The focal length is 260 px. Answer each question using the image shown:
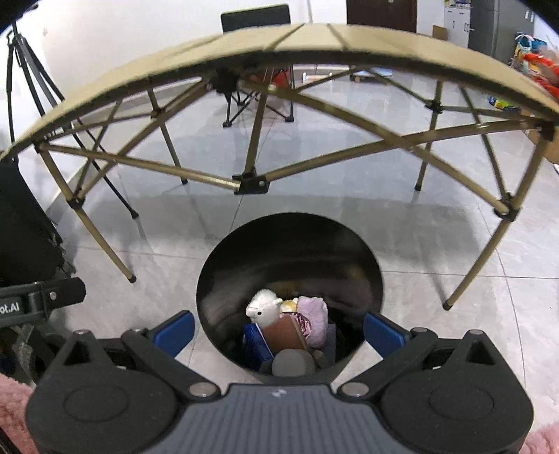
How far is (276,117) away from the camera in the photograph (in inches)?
46.67

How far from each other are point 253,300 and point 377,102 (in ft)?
4.545

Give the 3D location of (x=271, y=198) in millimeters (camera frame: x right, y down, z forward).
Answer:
(-28, -168, 799)

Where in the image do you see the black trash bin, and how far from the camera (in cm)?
[213, 279], 34.0 cm

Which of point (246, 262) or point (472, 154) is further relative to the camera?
point (472, 154)

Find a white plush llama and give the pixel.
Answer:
[262, 307]

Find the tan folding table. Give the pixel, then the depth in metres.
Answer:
[279,45], 0.160 metres

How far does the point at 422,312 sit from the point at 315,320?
26.1 cm

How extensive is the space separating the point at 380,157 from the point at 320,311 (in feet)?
2.276

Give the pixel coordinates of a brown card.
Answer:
[284,333]

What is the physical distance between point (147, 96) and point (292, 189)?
1911mm

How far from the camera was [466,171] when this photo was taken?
32.48 inches

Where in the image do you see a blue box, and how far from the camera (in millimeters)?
[254, 343], 410 millimeters

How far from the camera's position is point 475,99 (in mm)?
1464

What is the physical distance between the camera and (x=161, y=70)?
0.171 metres

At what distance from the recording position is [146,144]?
1.206 m

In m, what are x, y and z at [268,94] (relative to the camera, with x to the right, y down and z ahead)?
(-0.012, -0.161, 0.230)

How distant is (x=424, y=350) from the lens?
70 millimetres

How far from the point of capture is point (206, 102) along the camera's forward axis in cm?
147.6

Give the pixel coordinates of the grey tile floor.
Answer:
(436, 251)

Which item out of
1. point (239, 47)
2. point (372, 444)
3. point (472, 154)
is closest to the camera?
point (372, 444)

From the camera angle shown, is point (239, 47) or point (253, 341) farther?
point (253, 341)

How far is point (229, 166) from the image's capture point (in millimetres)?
938
